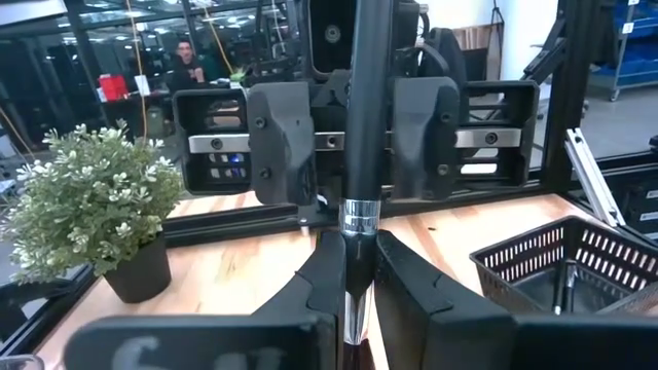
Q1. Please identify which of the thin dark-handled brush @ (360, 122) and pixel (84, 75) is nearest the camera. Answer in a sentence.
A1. The thin dark-handled brush @ (360, 122) is nearer the lens.

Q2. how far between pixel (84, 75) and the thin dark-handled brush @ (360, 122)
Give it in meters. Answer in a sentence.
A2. They're about 4.496 meters apart.

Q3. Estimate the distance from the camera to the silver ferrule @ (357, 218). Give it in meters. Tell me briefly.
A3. 0.100 meters from the camera.

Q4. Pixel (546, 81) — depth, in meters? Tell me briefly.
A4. Looks like 0.498 meters.

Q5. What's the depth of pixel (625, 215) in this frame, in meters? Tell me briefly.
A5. 0.551 meters.

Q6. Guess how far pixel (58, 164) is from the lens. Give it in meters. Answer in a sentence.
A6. It's roughly 0.324 meters from the lens.

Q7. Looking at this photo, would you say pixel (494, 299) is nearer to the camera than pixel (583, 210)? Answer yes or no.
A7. Yes

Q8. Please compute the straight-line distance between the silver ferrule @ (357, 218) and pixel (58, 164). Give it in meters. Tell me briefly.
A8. 0.357 meters

